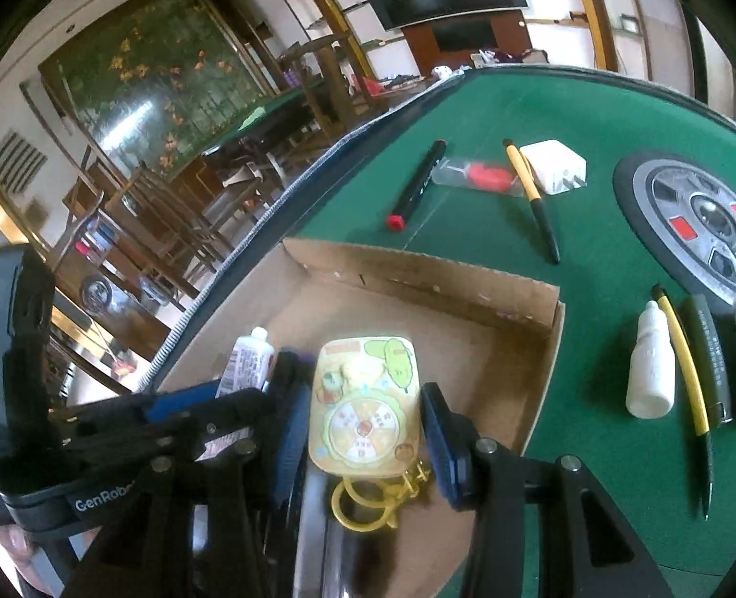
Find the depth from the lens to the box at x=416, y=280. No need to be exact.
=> approximately 17 centimeters
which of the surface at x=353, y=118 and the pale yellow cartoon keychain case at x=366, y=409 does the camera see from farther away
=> the surface at x=353, y=118
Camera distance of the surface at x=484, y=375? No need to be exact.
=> approximately 13 centimeters
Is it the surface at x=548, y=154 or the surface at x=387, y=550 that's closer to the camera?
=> the surface at x=387, y=550
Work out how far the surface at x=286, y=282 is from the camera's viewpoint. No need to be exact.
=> approximately 23 centimeters
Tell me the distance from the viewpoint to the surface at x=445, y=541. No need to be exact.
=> approximately 9 centimeters
